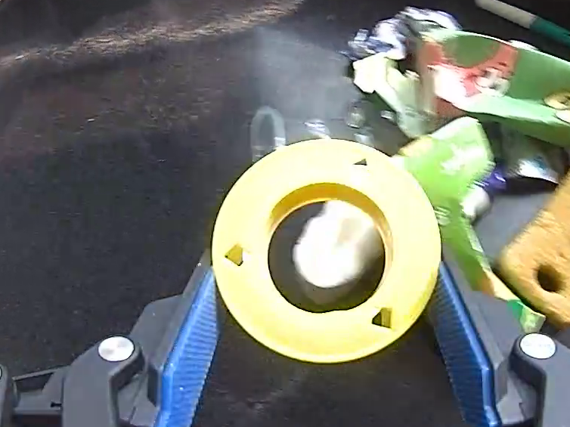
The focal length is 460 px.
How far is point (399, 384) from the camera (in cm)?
23.3
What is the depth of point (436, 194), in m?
0.209
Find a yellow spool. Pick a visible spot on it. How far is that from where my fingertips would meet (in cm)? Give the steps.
Where the fingertips would meet: at (331, 273), depth ≈ 12.9 cm
Yellow spool: at (293, 177), depth ≈ 12.0 cm
Ahead = object depth − fingertip depth = 12.0 − 12.9 = -0.9 cm
Right of the fingertips ≈ -1.0 cm
Down from the fingertips ≈ -2.8 cm
Straight-line distance = √(ahead² + right² + down²) = √((-0.9)² + (-1.0)² + (-2.8)²) = 3.1 cm
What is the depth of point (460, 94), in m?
0.263
